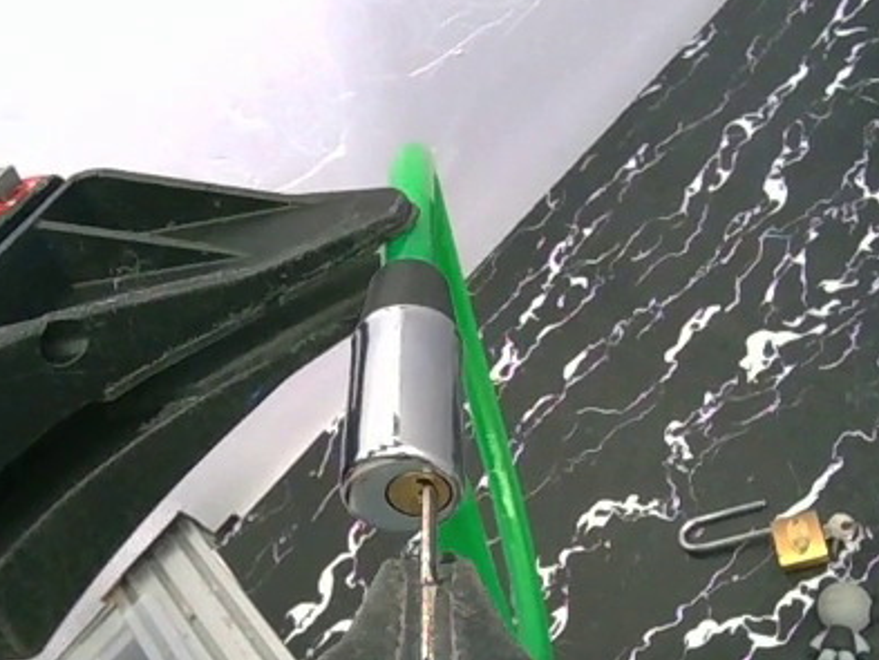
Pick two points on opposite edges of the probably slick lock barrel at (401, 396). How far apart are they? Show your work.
True span ≈ 1.9 cm
Edge pixels: (350, 396), (459, 396)
Apparent span = 459 - 350 = 109 px
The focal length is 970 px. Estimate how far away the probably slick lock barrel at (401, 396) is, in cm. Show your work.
Distance = focal length · true span / apparent span = 970 · 1.9 / 109 = 16.9 cm
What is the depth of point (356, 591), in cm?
67.6
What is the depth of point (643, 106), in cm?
79.7
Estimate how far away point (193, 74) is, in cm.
63.4
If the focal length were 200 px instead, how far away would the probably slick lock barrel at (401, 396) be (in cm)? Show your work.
Distance = focal length · true span / apparent span = 200 · 1.9 / 109 = 3.5 cm
